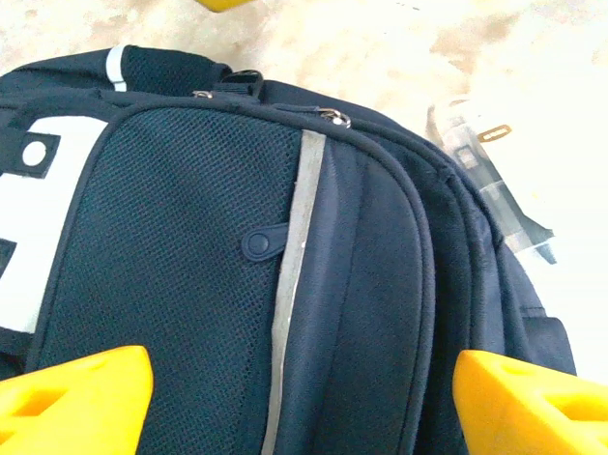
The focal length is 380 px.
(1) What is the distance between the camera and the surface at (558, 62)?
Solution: 0.274 m
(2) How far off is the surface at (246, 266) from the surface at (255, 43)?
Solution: 0.256 m
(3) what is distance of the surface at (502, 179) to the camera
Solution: 0.252 m
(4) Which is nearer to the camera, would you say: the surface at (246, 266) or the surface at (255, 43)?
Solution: the surface at (246, 266)
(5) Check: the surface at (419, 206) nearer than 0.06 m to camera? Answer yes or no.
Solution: no
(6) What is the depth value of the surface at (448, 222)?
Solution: 0.146 m
